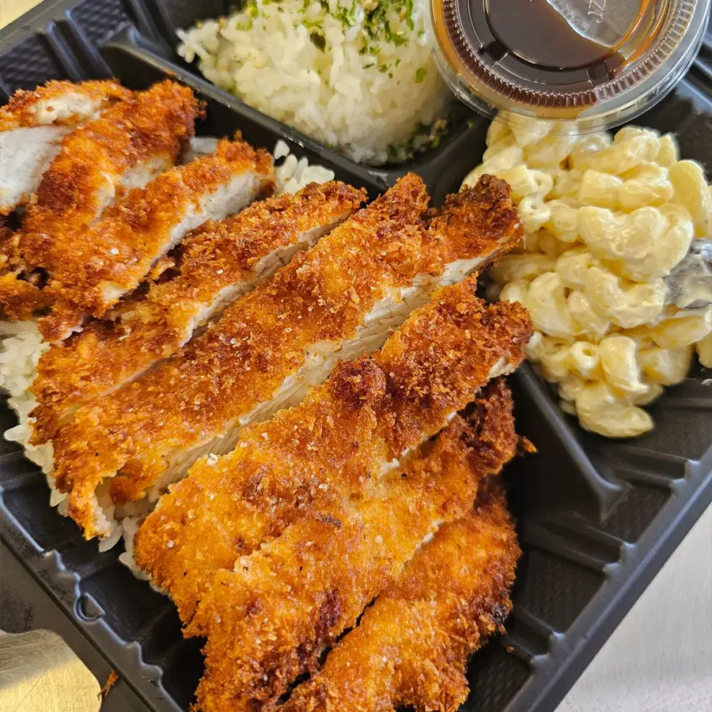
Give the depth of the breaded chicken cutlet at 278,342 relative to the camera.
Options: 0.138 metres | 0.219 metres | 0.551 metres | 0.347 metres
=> 0.219 metres
